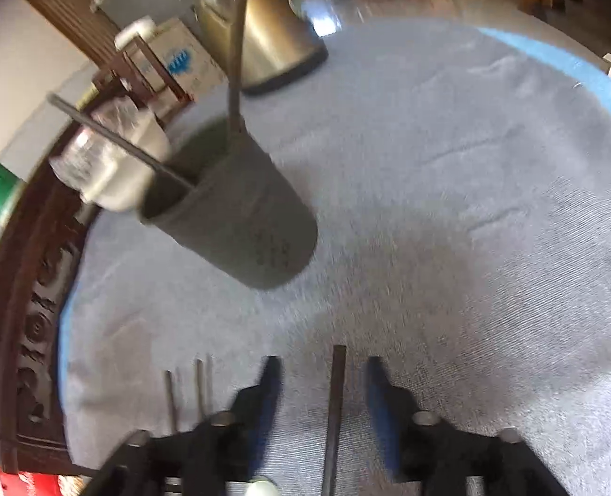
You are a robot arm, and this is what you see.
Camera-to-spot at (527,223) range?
about 14.1 centimeters

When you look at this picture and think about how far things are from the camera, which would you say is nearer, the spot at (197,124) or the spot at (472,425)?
the spot at (472,425)

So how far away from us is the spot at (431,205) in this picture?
about 17.9 centimeters

